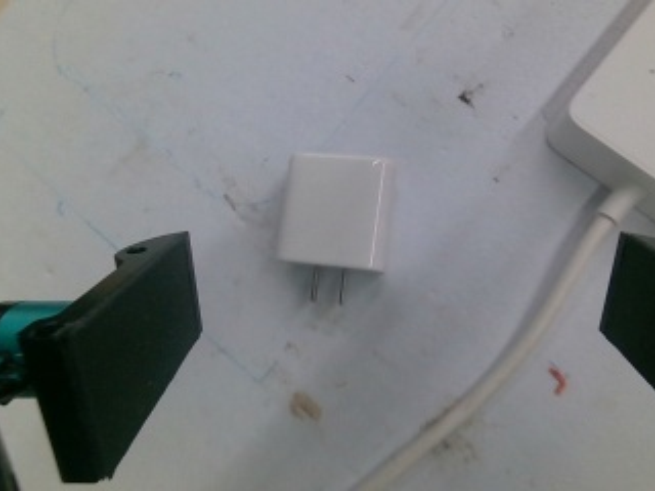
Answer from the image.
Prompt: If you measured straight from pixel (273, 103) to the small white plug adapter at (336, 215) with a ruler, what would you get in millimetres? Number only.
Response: 80

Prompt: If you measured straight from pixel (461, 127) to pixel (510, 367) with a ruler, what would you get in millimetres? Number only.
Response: 112

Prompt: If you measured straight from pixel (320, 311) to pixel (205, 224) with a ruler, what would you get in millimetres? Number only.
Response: 74

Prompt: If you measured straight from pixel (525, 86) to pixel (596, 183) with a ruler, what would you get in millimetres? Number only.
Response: 57

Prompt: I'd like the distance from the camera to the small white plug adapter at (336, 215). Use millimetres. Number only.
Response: 189

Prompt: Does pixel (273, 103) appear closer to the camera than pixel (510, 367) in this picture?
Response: Nope

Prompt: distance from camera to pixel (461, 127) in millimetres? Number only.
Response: 209

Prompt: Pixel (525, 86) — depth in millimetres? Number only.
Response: 206

